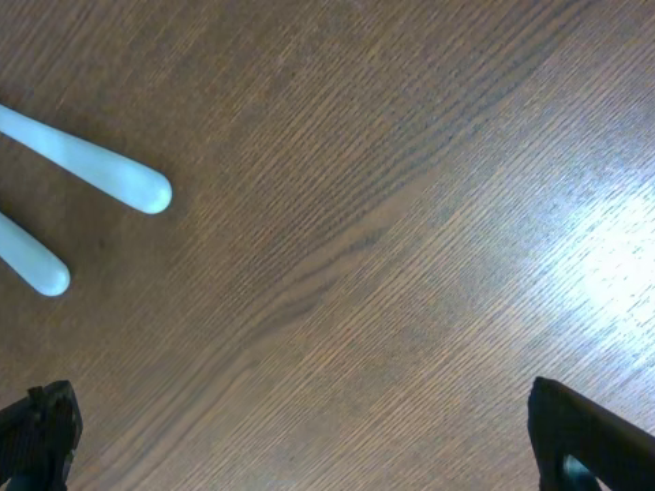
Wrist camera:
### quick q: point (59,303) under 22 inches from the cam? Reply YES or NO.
YES

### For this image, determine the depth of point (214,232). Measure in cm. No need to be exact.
23 centimeters or so.

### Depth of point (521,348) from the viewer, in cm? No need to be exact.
It's about 24 centimeters away.

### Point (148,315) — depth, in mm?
Somewhere near 239 millimeters.

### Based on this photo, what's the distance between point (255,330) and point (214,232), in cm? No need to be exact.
Estimated: 6 centimeters.

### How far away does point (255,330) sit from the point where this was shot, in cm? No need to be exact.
I'd say 24 centimeters.

